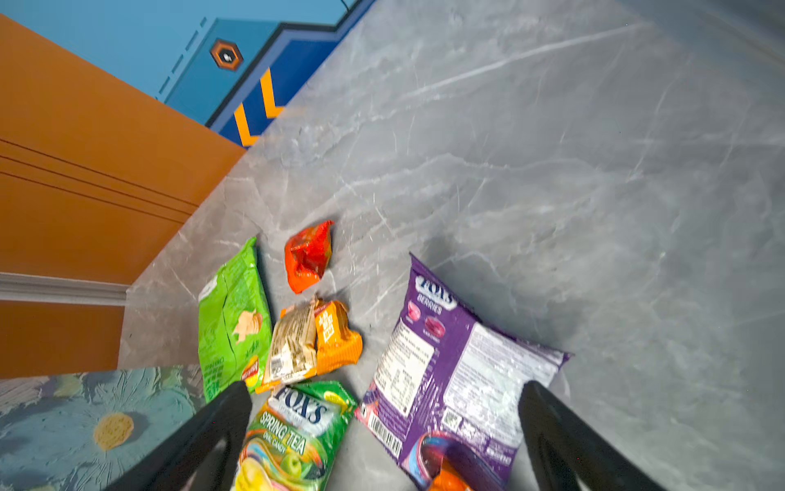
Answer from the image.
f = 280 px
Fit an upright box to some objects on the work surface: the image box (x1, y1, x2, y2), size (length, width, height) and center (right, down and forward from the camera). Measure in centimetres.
- orange snack packet: [314, 301, 363, 375], [7.2, 5.7, 2.2], [-5.7, 9.5, 30.5] cm

